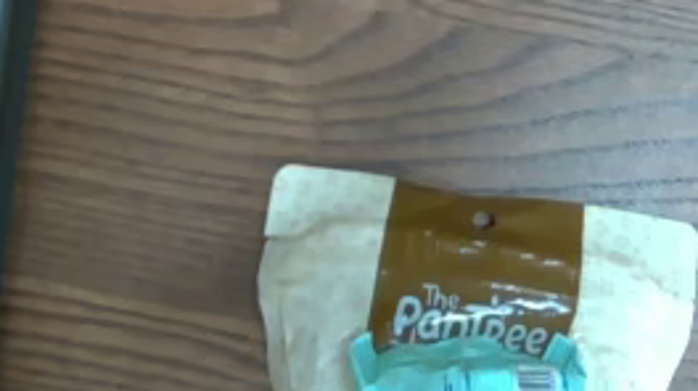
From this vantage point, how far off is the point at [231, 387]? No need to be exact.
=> ~13 inches
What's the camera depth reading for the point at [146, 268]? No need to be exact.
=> ~13 inches
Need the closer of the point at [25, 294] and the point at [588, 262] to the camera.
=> The point at [588, 262]
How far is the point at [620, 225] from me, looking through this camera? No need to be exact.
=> ~12 inches
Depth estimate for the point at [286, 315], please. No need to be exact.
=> ~12 inches
